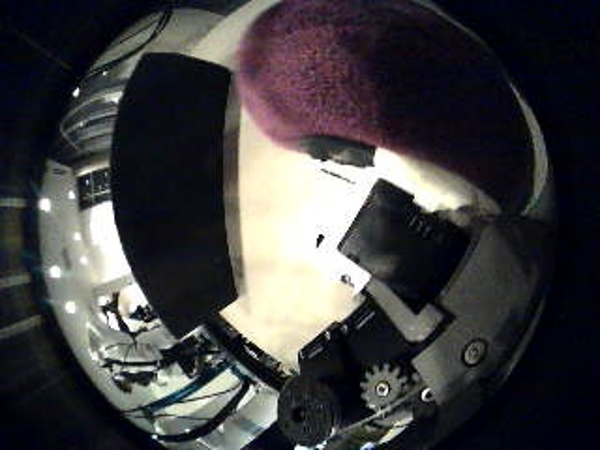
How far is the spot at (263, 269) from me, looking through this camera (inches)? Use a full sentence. Looking through the camera, the spot at (263, 269) is about 6.9 in away.
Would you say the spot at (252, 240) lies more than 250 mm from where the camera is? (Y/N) N
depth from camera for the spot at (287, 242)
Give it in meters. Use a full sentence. Measured from the camera, the spot at (287, 242) is 0.142 m away.
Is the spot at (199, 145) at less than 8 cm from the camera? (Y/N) N
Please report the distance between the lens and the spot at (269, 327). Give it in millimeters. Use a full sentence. The distance from the camera to the spot at (269, 327) is 214 mm.
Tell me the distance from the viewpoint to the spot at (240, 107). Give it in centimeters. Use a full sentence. From where the picture was taken, the spot at (240, 107) is about 13.5 cm away.
